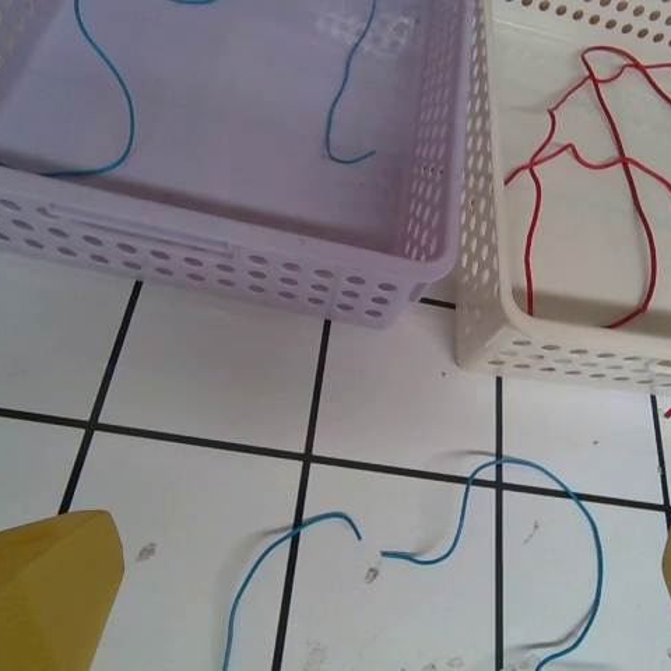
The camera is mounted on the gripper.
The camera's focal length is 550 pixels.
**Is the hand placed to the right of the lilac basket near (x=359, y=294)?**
Yes

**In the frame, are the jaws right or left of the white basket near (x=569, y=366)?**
Left

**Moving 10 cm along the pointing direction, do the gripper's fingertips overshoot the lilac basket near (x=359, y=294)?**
No

